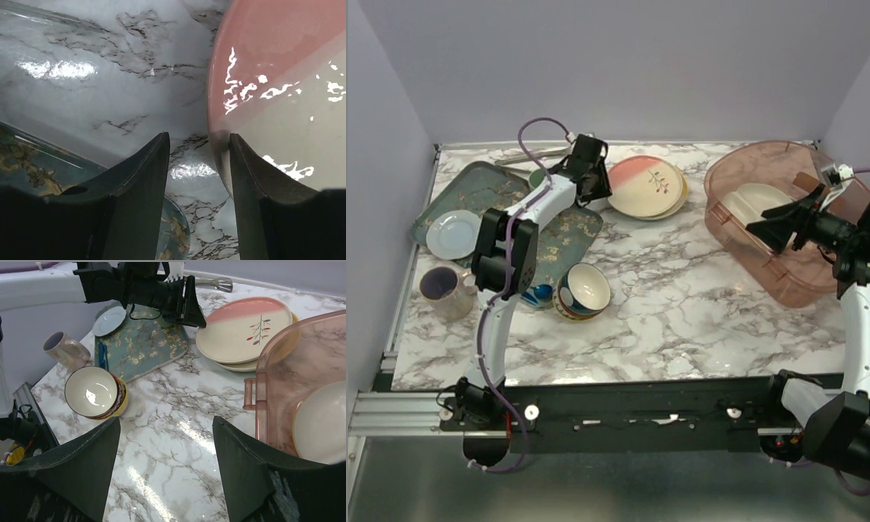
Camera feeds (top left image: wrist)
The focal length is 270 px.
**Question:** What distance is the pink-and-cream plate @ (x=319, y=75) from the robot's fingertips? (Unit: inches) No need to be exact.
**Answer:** 4

